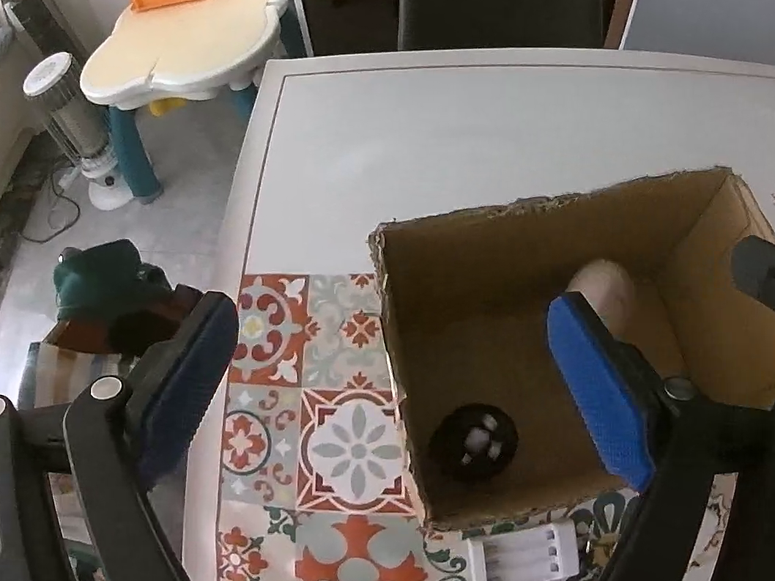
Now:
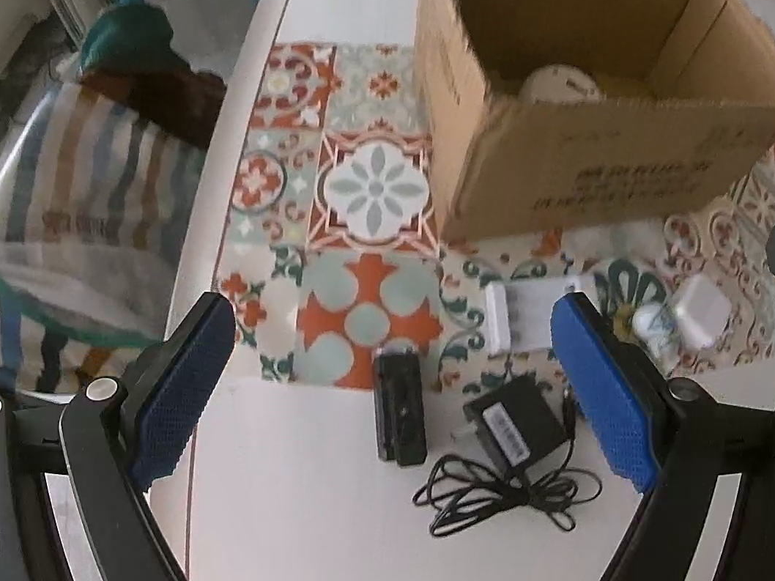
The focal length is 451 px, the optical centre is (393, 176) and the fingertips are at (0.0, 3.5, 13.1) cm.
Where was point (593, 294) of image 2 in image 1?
[572, 541]
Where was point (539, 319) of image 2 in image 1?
[517, 563]
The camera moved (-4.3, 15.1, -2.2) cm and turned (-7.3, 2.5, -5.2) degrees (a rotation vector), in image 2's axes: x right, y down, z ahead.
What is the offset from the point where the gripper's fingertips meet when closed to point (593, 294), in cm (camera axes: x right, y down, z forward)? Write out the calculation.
In image 1: (572, 541)
Lens distortion: too large to triangulate
Depth by eye ≈ 27.2 cm
Right of the camera ≈ 13.4 cm
Down from the camera ≈ 7.9 cm
From the fingertips = (right, down, depth) − fingertips = (13.4, 7.9, 27.2) − (0.0, 3.5, 13.1) = (13.4, 4.4, 14.1) cm
Is that point where the fingertips would close? no
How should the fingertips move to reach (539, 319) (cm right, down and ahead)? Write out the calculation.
In image 1: (517, 563)
Lens distortion: too large to triangulate
Depth by eye ≈ 27.5 cm
Right of the camera ≈ 9.6 cm
Down from the camera ≈ 9.4 cm
From the fingertips = (right, down, depth) − fingertips = (9.6, 9.4, 27.5) − (0.0, 3.5, 13.1) = (9.6, 5.9, 14.4) cm
Is that point where the fingertips would close? no
